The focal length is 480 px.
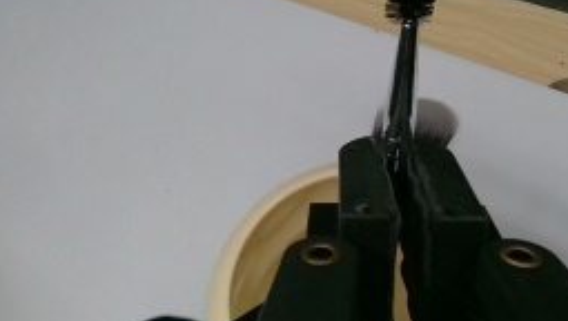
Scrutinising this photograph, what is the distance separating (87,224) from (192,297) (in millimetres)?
95

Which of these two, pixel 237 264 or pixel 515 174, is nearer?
pixel 237 264

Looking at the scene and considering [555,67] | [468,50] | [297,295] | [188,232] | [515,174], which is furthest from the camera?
[468,50]

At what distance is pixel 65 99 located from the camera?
0.400 metres

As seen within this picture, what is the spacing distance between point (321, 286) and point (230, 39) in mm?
345

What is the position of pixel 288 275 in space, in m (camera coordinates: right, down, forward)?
(0.001, 0.016, 0.068)

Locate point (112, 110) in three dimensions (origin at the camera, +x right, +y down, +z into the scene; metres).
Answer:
(-0.127, -0.038, 0.377)

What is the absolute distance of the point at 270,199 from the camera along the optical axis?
17.4 cm

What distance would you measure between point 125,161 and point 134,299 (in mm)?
102

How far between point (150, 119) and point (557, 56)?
0.296 metres

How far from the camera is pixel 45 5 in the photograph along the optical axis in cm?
49.1

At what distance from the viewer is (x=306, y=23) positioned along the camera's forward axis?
375 millimetres

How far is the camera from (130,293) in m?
0.284

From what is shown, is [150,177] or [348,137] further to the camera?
[150,177]

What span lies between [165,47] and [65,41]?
10.6 cm

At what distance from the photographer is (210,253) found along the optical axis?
11.14 inches

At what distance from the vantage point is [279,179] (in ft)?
0.977

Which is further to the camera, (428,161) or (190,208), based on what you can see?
(190,208)

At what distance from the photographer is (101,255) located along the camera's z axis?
1.000ft

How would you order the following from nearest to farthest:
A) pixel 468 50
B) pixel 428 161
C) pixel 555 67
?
pixel 428 161, pixel 555 67, pixel 468 50

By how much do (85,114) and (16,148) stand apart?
0.054m

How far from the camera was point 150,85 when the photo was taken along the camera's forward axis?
383 millimetres

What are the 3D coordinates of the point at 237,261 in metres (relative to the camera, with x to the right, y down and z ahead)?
(-0.015, 0.033, 0.163)
